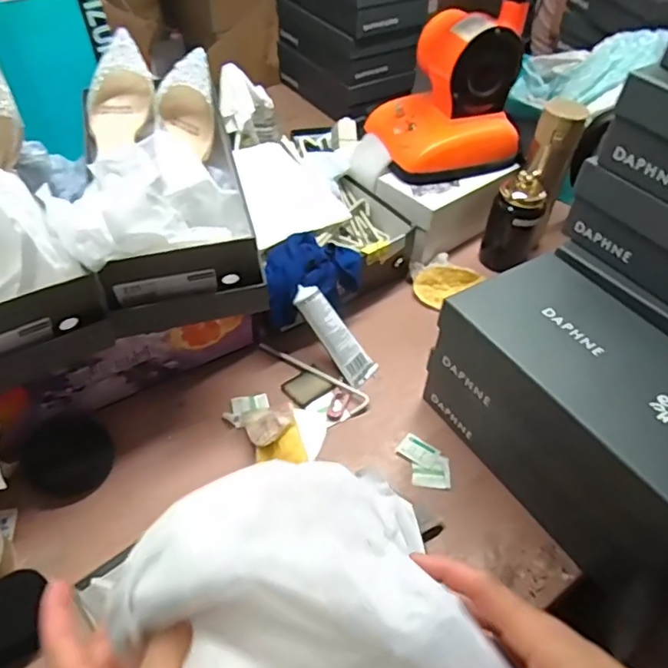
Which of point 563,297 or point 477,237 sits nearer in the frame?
point 563,297

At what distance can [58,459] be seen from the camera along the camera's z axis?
63.7 centimetres

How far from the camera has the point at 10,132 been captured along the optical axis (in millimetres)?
603

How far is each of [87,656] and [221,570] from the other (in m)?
0.094

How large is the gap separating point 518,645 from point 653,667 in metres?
0.567

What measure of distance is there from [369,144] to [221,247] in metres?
0.417

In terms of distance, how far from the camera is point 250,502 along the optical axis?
36.0cm

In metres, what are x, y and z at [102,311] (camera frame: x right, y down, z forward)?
(-0.231, -0.023, 0.573)

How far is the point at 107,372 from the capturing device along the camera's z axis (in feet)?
2.165

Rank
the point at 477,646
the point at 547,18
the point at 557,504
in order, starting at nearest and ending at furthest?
the point at 477,646 → the point at 557,504 → the point at 547,18

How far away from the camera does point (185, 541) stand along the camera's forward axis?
1.090 ft

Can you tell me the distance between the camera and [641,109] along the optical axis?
21.19 inches

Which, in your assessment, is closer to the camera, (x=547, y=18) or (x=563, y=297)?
(x=563, y=297)

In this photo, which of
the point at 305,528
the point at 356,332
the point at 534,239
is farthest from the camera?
the point at 534,239

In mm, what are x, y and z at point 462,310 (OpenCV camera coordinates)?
(129, -23, 574)

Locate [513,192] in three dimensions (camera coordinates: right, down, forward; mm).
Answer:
(264, -209, 846)

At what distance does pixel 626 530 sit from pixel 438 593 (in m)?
0.263

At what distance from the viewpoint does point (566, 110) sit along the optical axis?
814 millimetres

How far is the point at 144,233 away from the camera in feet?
1.703

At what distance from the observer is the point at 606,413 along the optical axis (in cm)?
49.7

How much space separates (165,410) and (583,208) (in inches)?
21.53

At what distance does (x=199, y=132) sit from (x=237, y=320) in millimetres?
236
